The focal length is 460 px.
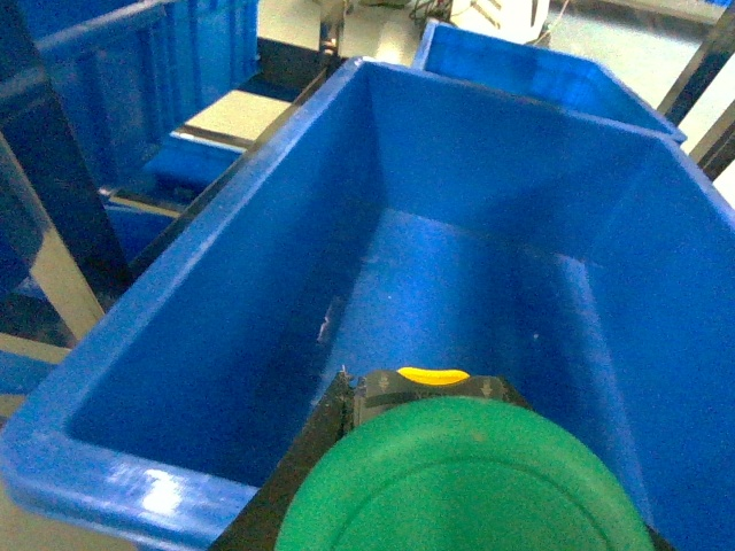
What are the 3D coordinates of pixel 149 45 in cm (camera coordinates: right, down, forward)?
(-25.3, -26.9, 51.4)

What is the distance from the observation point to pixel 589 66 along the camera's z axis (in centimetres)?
84.1

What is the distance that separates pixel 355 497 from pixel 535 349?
0.430 metres

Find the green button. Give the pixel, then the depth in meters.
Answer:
(465, 483), 0.061 meters

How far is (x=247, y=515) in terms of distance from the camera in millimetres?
68

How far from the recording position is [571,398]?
0.419 metres

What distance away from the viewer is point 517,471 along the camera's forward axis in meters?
0.062

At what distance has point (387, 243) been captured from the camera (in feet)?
1.754

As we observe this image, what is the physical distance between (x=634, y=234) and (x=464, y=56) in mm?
541

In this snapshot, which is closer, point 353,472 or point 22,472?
point 353,472

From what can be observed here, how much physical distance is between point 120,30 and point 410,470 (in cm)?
51.9

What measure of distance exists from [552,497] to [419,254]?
477 mm

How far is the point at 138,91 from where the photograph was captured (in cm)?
51.4

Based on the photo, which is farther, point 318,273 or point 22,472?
point 318,273

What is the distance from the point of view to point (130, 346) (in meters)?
0.170

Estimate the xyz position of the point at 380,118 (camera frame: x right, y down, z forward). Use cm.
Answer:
(0.5, -18.6, 51.5)

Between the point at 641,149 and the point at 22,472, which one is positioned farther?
the point at 641,149

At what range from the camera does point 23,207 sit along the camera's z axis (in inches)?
9.39
